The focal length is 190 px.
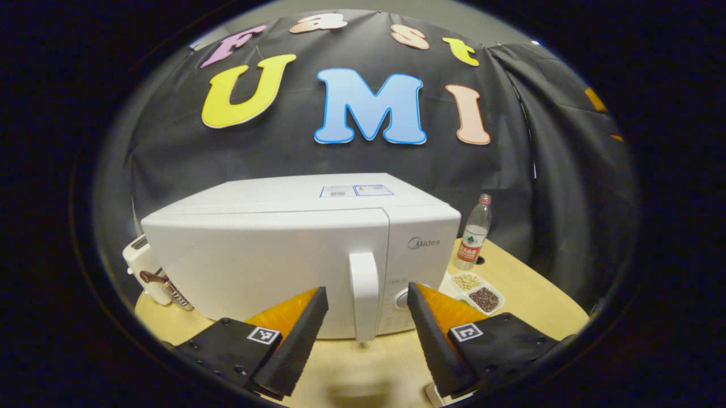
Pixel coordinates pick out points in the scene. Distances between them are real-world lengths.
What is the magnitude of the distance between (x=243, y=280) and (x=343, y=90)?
59.6 centimetres

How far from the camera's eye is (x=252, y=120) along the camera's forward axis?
413 mm

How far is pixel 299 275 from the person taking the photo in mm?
157

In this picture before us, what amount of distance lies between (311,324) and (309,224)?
0.285 ft

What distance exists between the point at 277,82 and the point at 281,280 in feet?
1.99

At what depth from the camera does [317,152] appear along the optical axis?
497 millimetres

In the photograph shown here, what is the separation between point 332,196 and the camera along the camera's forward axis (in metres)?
0.20

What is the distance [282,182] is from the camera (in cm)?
30.4

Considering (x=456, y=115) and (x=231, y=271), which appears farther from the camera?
(x=456, y=115)

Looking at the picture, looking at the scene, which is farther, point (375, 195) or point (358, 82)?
point (358, 82)

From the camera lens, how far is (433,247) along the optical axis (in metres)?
0.17

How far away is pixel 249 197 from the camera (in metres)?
0.21

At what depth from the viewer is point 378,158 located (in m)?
0.54

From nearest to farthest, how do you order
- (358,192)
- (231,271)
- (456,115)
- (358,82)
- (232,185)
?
(231,271)
(358,192)
(232,185)
(358,82)
(456,115)

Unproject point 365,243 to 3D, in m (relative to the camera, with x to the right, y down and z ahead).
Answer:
(0.002, 0.036, 0.154)

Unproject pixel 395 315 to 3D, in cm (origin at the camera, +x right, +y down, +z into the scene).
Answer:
(4.5, 17.0, 20.6)

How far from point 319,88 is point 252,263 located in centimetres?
56.7

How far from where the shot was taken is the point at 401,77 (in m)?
0.47

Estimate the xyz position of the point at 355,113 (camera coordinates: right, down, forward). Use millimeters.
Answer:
(-23, -324, 484)

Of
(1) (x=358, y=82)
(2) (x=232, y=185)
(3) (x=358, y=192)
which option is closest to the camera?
(3) (x=358, y=192)

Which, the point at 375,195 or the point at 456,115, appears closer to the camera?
the point at 375,195

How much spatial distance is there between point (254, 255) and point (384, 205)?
136 millimetres

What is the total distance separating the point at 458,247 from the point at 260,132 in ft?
2.43
